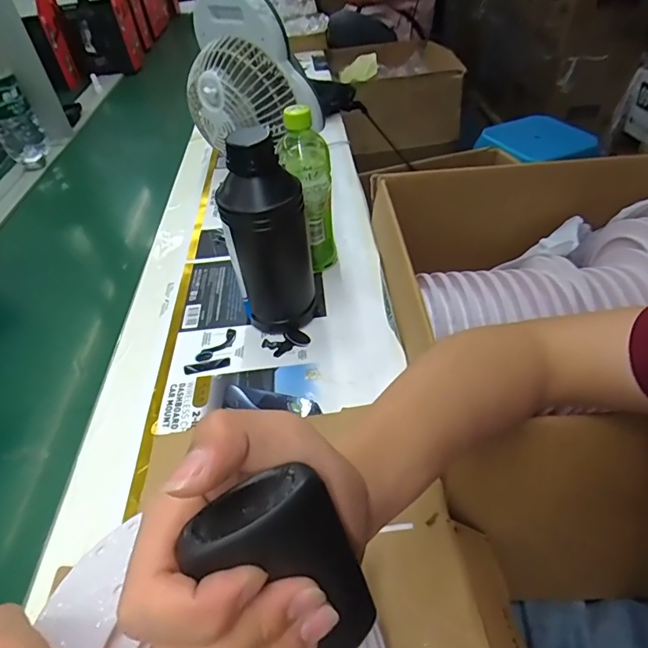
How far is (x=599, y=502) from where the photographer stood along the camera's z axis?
38.8cm

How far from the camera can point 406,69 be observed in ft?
6.016

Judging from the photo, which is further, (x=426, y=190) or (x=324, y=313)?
(x=426, y=190)

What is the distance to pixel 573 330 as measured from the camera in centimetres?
35.1

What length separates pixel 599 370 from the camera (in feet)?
1.053

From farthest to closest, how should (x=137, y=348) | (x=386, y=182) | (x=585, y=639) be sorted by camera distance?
1. (x=386, y=182)
2. (x=137, y=348)
3. (x=585, y=639)

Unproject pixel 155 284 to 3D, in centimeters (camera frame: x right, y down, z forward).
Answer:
(-23.7, -5.5, 64.2)

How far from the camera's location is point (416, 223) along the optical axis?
2.429ft

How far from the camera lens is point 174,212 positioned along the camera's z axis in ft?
2.615

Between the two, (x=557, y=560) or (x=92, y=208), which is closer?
(x=557, y=560)

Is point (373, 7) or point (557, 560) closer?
point (557, 560)

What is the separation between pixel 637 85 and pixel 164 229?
76.99 inches

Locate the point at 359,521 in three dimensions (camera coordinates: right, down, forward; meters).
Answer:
(0.015, 0.084, 0.194)

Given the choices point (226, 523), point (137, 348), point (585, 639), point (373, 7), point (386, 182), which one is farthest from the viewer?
point (373, 7)

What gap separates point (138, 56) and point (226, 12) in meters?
0.981

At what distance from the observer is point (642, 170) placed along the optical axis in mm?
664

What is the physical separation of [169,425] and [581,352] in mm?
378

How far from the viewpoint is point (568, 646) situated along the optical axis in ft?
1.274

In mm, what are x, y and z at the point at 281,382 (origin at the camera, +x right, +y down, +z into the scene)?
(-46, 63, 492)

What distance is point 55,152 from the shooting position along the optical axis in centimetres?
104.3

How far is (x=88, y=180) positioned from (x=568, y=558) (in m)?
1.234

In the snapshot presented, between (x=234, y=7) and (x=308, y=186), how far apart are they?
1.155 ft

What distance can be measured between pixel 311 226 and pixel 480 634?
0.450 meters
